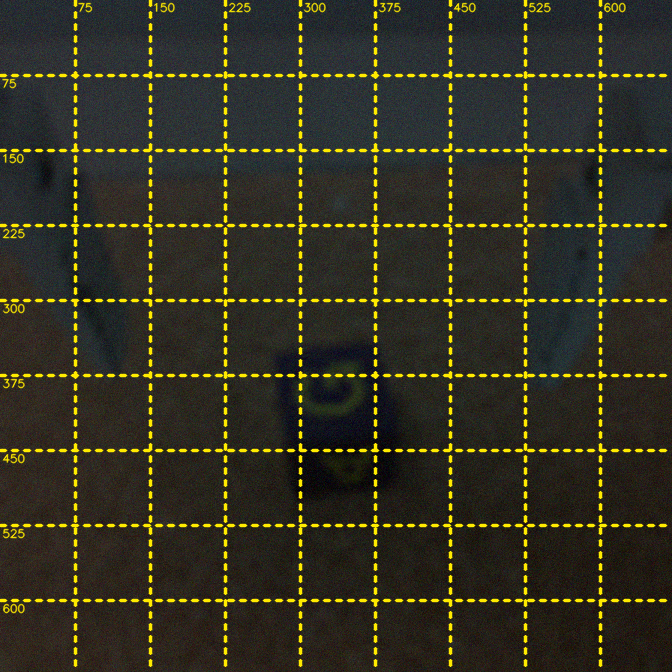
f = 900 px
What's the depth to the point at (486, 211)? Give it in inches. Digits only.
14.5

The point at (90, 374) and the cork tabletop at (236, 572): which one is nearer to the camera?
cork tabletop at (236, 572)

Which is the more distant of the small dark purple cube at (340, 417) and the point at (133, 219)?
point at (133, 219)

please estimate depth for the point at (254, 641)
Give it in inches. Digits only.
10.5

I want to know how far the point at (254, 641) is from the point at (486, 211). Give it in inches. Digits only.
7.6

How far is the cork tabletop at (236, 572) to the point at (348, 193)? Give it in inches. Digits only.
6.6

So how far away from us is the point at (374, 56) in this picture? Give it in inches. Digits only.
13.6

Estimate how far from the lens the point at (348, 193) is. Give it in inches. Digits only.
14.8

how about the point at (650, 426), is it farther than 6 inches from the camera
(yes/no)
Yes

